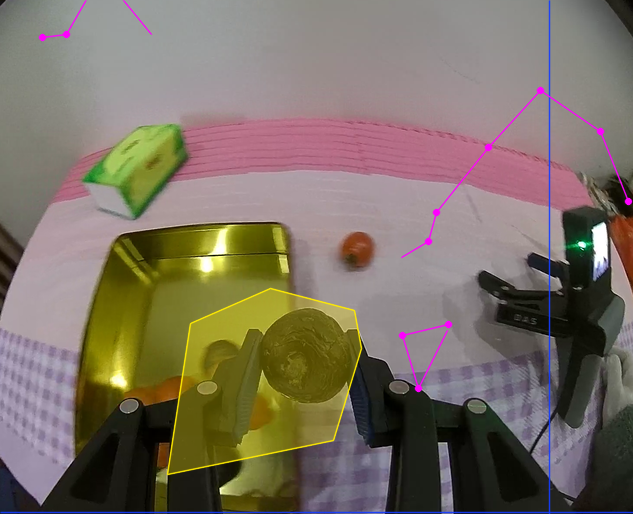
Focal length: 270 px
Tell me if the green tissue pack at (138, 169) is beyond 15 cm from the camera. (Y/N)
Y
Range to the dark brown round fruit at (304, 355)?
Measured from the camera, the dark brown round fruit at (304, 355) is 9.7 cm away.
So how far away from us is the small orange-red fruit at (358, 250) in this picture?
In camera coordinates, the small orange-red fruit at (358, 250) has a depth of 23.8 cm.
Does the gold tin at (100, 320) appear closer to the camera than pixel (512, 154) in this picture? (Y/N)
Y
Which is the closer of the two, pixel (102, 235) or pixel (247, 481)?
Of the two, pixel (102, 235) and pixel (247, 481), the one nearest the camera is pixel (247, 481).
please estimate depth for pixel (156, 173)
The z-distance from the camera to pixel (156, 173) is 29.4 cm.
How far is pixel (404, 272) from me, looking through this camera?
In this image, the depth of pixel (404, 272) is roughly 25.6 cm.
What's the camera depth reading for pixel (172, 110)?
The estimated depth of pixel (172, 110) from the camera is 36.6 cm.
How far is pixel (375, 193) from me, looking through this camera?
Measured from the camera, pixel (375, 193) is 31.6 cm away.
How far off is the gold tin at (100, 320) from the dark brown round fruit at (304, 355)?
Going straight from the dark brown round fruit at (304, 355) to the gold tin at (100, 320) covers 20.0 cm.
